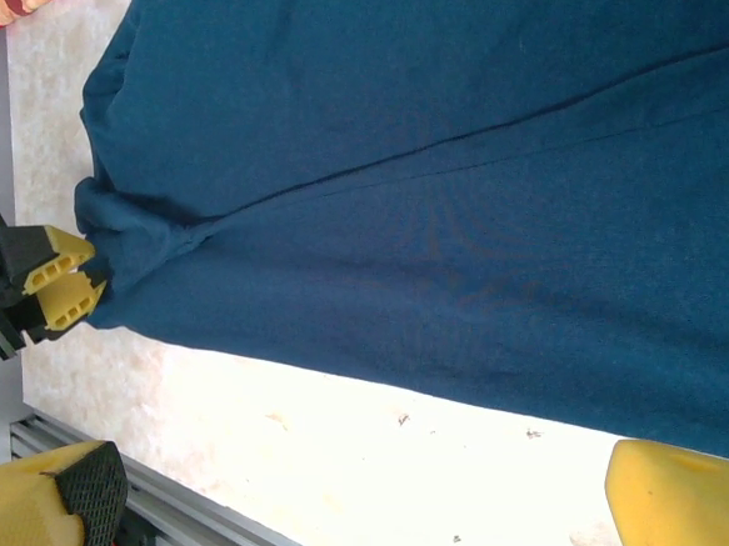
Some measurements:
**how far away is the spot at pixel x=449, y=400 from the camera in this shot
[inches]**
about 10.0 inches

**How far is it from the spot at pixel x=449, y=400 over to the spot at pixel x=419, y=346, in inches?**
about 1.2 inches

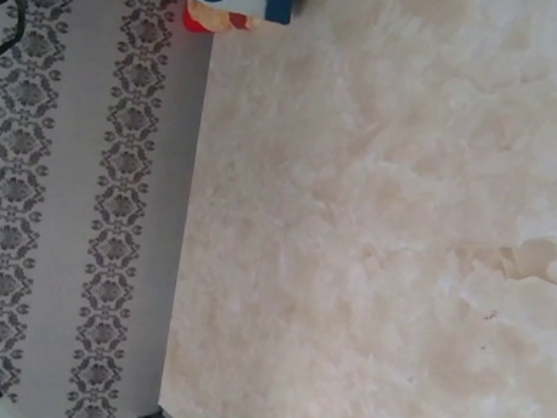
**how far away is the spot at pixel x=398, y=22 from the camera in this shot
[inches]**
about 18.6 inches

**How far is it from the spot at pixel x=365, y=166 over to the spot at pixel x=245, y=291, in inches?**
about 8.5 inches

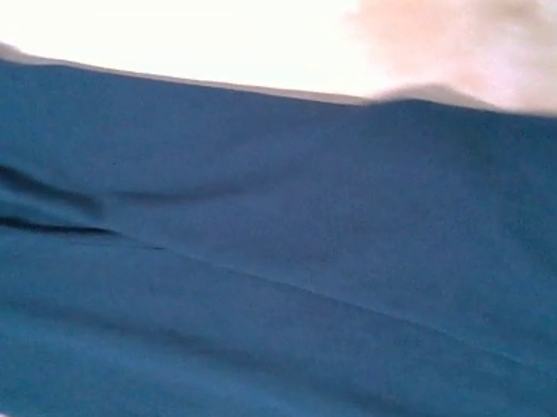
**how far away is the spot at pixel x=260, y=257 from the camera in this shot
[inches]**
about 11.5 inches

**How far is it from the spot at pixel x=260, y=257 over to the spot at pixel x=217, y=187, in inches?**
about 1.8 inches

